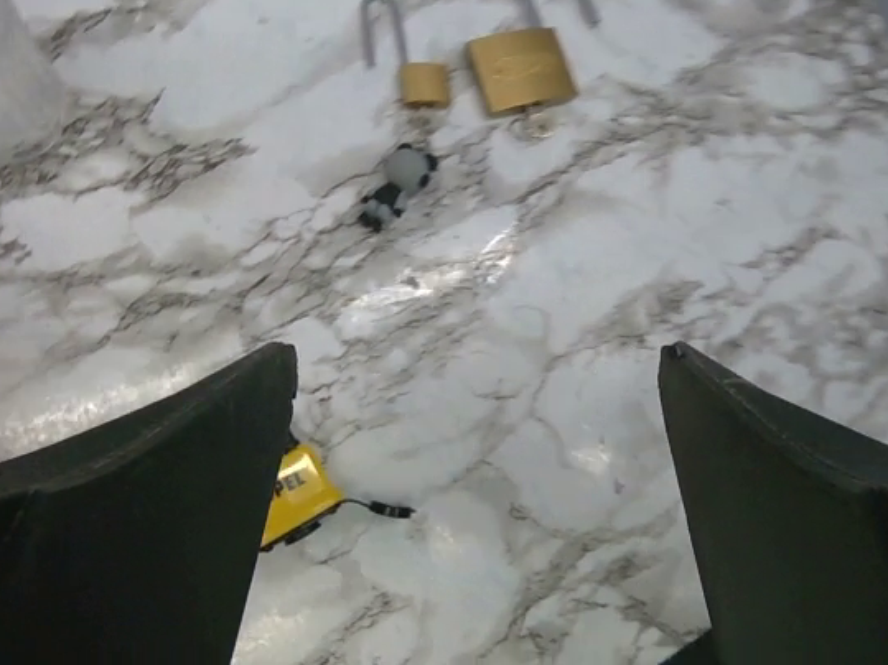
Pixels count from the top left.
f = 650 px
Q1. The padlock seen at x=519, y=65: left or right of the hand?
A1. right

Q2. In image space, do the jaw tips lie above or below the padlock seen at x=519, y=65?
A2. below

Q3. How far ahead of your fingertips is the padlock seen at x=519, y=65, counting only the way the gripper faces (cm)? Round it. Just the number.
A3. 30

